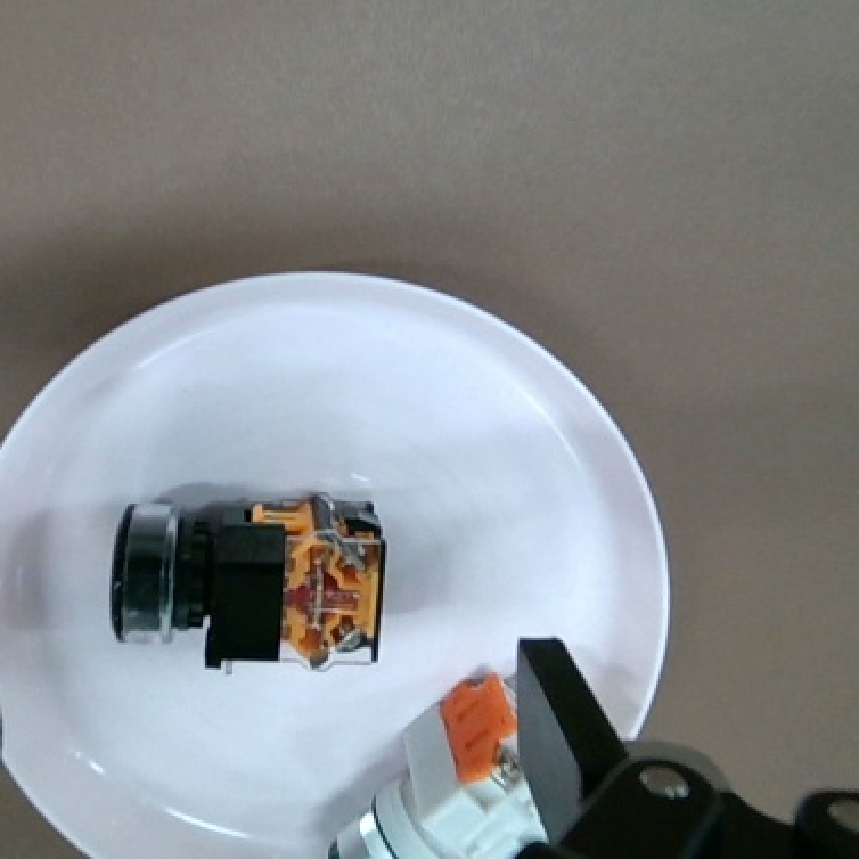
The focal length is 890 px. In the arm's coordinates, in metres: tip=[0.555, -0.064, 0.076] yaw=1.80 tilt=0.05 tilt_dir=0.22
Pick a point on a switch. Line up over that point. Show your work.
Switch: at (256, 582)
Spot straight below the gripper: (269, 538)
Gap right in the picture: about -0.003 m
Gap up in the picture: about -0.010 m
Picture right, in the arm's axes = (cos(yaw), sin(yaw)) = (cos(1.80), sin(1.80)) = (-0.227, 0.974)
Picture up, in the arm's axes = (-sin(yaw), cos(yaw)) = (-0.974, -0.227)
Move = gap right * picture right + gap up * picture up = -0.003 * (-0.227, 0.974) + (-0.010) * (-0.974, -0.227) = (0.010, -0.001) m
Target = tip + move = (0.555, -0.064) + (0.010, -0.001) = (0.565, -0.065) m
Length of the move = sqrt(0.010^2 + (-0.001)^2) = 0.010 m
Lined up before the move (within 0.02 m)? 0.010 < 0.02, so yes
